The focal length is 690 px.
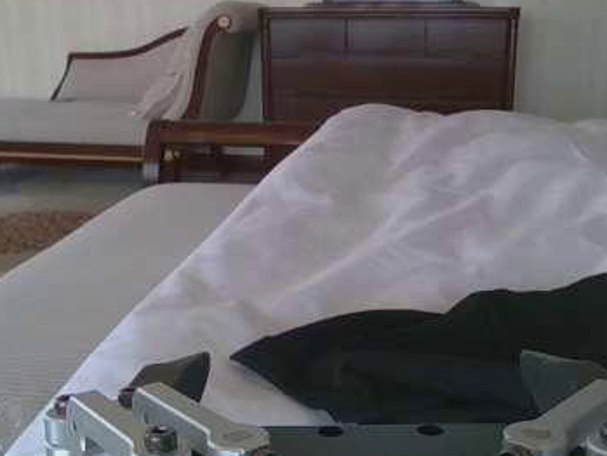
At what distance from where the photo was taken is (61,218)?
2.959 metres

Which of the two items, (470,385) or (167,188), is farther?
(167,188)

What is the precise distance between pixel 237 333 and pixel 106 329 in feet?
1.713

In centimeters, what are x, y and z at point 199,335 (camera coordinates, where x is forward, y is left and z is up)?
(46.5, 6.9, -7.1)

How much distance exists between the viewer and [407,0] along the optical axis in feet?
11.191

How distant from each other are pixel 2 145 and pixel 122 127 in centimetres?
60.7

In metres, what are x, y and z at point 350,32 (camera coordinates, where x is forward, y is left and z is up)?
(3.060, -0.213, 0.882)

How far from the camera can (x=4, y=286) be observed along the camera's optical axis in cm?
109.2

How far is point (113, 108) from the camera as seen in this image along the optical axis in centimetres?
336.9

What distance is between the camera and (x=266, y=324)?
49.7 centimetres

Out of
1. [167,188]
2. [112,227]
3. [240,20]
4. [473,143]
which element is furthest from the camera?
[240,20]

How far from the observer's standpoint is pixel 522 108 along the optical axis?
348.9cm

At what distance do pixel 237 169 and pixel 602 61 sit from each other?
1.950m

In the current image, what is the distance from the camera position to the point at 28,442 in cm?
36.7

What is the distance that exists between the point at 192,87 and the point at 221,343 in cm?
265.5

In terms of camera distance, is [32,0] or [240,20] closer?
[240,20]

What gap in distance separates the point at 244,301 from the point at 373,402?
0.555 feet

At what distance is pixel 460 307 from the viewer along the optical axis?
505 mm

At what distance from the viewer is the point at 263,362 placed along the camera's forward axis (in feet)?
1.390

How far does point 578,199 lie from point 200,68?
2.332 m

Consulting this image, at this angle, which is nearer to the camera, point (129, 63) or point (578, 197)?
point (578, 197)

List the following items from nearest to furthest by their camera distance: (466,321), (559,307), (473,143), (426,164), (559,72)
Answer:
(466,321) < (559,307) < (426,164) < (473,143) < (559,72)

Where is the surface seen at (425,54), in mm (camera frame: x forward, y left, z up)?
(3033, -547, 776)
